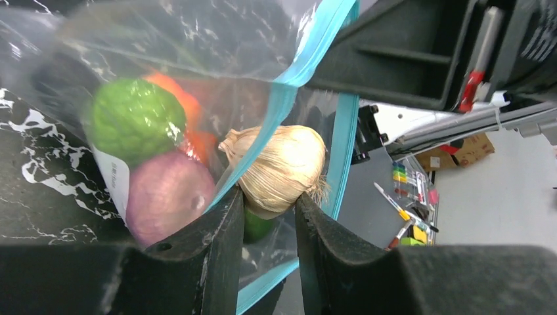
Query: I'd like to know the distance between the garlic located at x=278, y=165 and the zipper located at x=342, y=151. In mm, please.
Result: 58 mm.
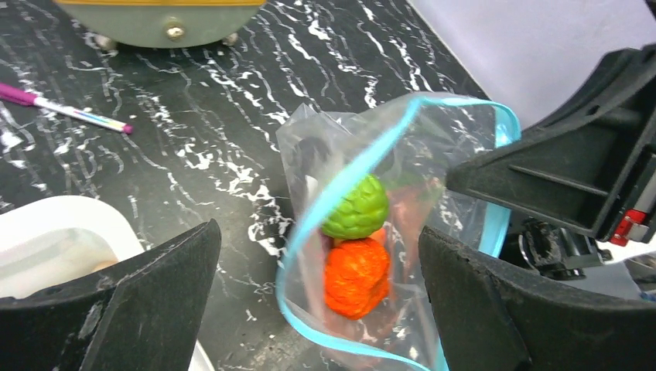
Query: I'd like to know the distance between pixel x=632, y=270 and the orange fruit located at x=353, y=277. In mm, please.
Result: 663 mm.
